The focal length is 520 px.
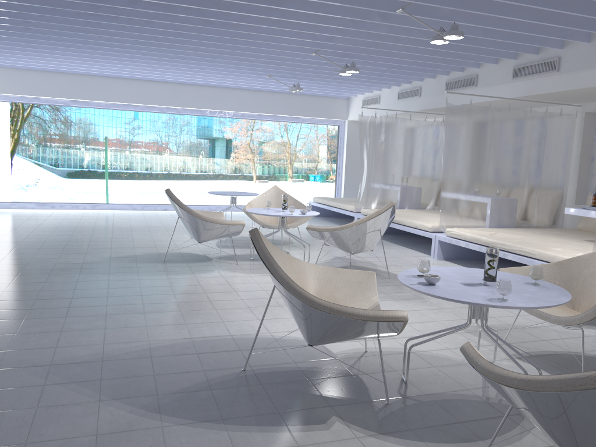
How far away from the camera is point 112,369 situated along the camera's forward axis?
2646mm

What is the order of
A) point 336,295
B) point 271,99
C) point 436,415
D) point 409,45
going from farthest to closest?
point 271,99 > point 409,45 > point 336,295 > point 436,415

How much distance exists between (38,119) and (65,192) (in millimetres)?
1601

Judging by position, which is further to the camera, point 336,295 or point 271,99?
point 271,99

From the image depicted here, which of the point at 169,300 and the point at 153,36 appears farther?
the point at 153,36

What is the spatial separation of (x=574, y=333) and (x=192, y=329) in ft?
8.61

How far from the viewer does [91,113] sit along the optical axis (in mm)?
10991

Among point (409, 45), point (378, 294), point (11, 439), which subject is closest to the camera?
point (11, 439)

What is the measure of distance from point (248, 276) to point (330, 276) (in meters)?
1.96

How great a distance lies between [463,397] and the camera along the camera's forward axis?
2.52 metres

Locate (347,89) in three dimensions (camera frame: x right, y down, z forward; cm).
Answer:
(94, -253, 977)

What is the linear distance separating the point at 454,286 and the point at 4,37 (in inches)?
264

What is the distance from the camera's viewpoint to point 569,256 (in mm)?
4429

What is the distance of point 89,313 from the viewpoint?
11.6 ft

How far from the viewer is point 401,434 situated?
214cm

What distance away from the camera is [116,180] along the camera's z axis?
446 inches

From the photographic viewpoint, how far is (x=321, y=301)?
2273mm

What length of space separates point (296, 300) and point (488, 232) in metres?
4.11

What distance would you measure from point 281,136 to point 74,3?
7.63 metres

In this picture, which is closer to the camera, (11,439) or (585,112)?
(11,439)

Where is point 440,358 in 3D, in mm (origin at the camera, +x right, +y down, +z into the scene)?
(836, 788, 3019)

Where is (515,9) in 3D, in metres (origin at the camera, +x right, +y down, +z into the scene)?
(1.93, -1.90, 4.59)

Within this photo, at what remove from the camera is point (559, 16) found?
476 cm
